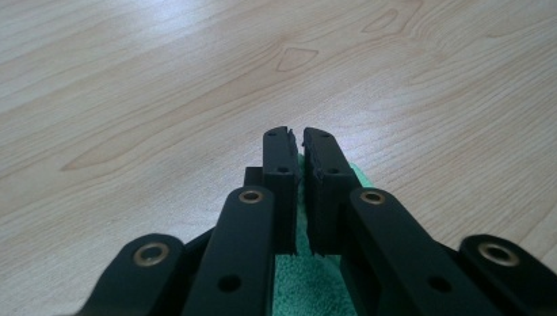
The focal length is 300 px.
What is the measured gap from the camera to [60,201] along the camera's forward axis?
13.6 cm

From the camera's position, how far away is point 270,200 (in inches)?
3.03

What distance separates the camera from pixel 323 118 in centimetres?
16.8

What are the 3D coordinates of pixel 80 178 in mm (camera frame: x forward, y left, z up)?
(142, 96, -10)

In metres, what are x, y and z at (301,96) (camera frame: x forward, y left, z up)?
(0.172, -0.013, 0.036)

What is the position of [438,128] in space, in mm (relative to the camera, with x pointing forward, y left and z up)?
(172, -94, 18)

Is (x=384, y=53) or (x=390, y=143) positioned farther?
(x=384, y=53)

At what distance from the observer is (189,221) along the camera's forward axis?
0.454ft

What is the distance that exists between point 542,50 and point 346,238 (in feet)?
0.753

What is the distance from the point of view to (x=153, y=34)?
7.11 inches

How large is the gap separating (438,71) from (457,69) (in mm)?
14

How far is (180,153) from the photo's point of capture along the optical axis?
0.151 meters

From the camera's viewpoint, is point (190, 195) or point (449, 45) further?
point (449, 45)

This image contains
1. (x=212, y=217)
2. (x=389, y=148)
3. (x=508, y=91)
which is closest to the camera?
(x=212, y=217)

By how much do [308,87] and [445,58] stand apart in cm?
9.8

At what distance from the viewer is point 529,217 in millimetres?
155

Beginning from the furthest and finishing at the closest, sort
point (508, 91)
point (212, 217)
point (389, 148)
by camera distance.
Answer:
point (508, 91) → point (389, 148) → point (212, 217)

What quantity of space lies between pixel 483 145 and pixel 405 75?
0.201 feet

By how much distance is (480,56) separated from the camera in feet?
0.654

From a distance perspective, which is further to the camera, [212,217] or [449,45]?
[449,45]

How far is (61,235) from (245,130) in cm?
9.8

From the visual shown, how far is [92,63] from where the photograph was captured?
16.9 cm

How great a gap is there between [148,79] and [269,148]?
4.20 inches
